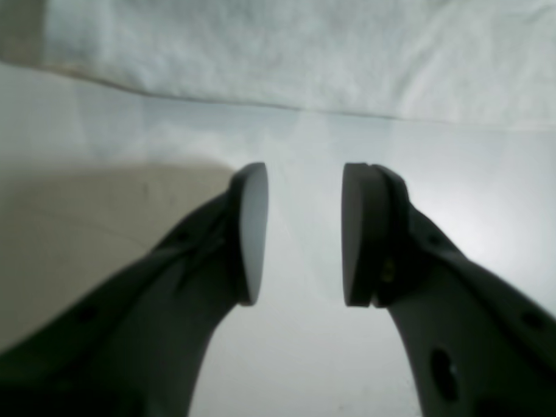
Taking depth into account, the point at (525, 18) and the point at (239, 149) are 0.224 m apart.
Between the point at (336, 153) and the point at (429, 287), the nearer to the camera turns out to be the point at (429, 287).
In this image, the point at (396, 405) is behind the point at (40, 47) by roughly 0.039 m.
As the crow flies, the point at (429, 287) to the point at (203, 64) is 0.131 m.
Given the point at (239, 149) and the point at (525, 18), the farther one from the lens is the point at (525, 18).
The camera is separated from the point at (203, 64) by 0.151 m.
